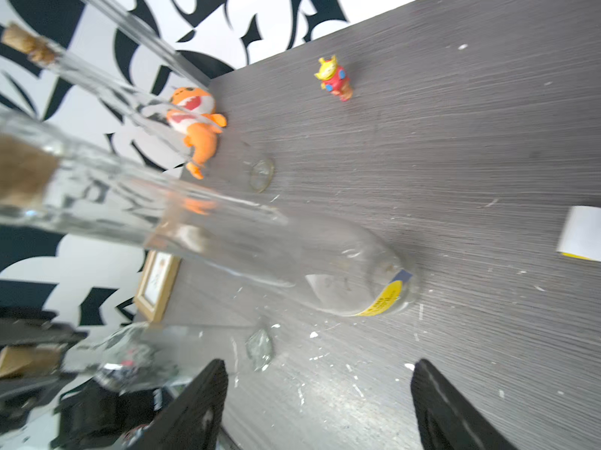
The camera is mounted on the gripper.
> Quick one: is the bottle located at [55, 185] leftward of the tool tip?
Yes.
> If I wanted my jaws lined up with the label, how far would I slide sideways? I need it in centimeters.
5.4 centimeters to the right.
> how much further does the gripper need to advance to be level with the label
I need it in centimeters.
10.1 centimeters.
